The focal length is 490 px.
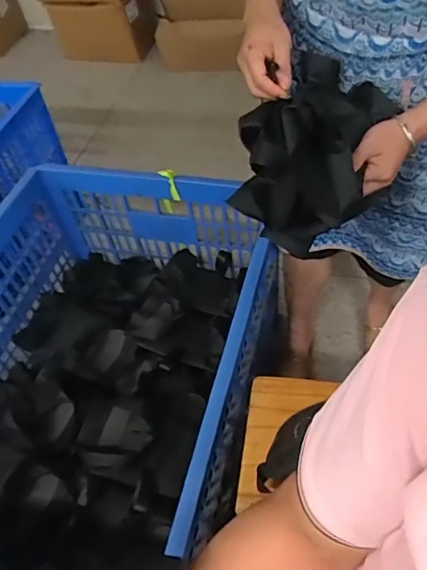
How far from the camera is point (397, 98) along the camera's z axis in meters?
0.643

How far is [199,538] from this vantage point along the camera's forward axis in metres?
0.815

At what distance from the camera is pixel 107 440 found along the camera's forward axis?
0.943 meters

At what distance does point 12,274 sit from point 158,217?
0.357 meters

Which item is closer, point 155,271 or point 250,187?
point 250,187

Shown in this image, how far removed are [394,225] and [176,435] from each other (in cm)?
56.2

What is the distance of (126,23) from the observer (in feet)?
7.058

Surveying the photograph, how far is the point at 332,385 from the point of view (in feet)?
2.667

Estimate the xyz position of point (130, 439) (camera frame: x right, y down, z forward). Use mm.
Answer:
(-151, 285, 936)

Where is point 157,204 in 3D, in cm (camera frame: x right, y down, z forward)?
(-13.3, -19.5, 118.3)

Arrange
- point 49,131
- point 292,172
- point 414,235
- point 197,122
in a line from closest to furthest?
point 292,172, point 414,235, point 49,131, point 197,122

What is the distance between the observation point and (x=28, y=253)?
47.31 inches

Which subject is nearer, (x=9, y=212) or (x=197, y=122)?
(x=9, y=212)

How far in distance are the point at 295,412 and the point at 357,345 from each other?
0.590 m

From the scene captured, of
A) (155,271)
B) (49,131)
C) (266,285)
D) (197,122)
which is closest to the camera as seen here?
(266,285)

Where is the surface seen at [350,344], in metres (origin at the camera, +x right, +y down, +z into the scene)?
(0.372, 0.160, 1.320)

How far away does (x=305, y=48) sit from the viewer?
0.662 m

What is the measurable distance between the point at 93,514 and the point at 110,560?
0.077m

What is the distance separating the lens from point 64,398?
102.4 centimetres

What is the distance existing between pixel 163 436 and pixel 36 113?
103.1cm

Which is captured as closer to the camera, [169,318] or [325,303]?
[169,318]

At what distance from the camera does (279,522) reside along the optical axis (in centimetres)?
37.2

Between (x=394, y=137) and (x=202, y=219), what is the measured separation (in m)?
0.626
